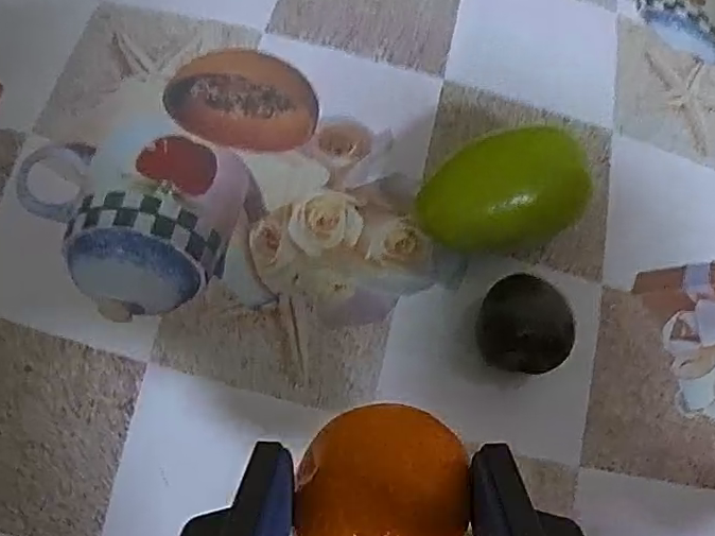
Edge to edge, the green mango @ (x=503, y=190) spans 3.5 centimetres.
